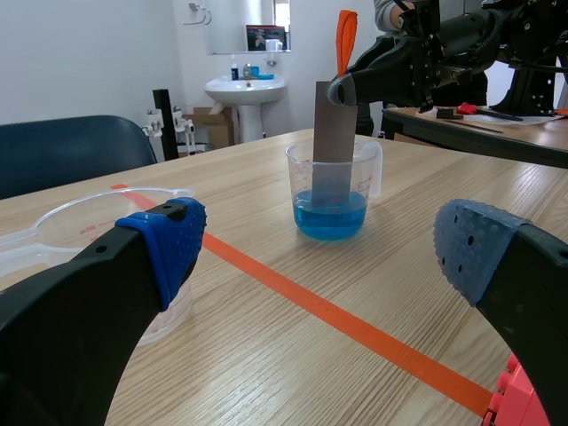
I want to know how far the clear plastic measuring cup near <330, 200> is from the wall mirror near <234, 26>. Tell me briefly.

I get 2469 millimetres.

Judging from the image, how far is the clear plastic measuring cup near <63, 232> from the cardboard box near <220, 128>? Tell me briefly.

Best guess: 2482 millimetres.

